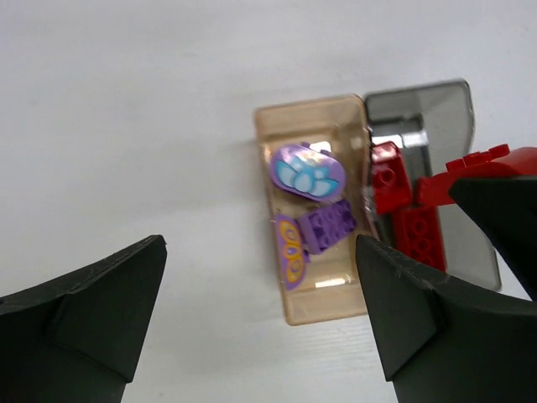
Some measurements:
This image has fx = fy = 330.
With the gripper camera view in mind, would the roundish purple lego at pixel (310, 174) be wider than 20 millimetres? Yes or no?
Yes
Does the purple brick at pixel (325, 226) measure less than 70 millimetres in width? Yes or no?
Yes
